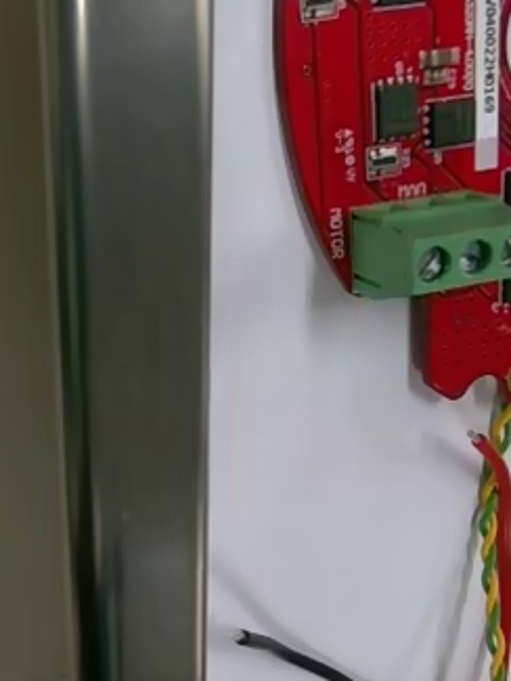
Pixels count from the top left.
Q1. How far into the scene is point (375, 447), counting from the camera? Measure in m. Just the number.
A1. 0.146

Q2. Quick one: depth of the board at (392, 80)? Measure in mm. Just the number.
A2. 134

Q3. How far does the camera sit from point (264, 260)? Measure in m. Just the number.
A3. 0.133

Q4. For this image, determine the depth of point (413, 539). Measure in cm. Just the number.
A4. 15.2

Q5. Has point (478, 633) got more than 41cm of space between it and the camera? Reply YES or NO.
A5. NO

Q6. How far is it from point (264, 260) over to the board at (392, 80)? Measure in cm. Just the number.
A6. 3.3

